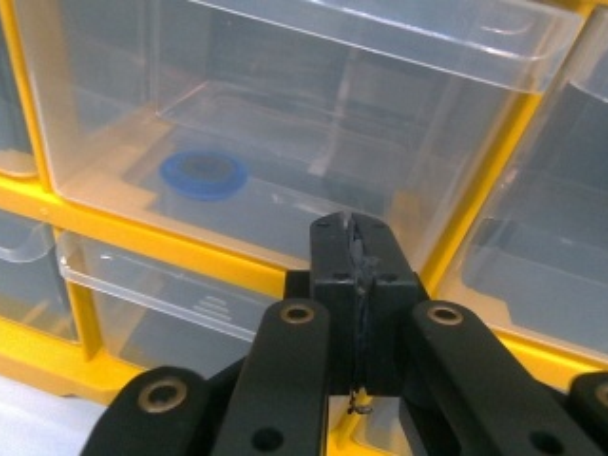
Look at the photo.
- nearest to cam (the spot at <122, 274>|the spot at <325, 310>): The spot at <325, 310>
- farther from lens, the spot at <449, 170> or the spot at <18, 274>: The spot at <18, 274>
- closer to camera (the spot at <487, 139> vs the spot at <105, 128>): The spot at <487, 139>
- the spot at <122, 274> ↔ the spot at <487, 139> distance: 115 mm
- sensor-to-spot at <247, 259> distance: 126 mm
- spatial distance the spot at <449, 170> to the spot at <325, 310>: 51 mm
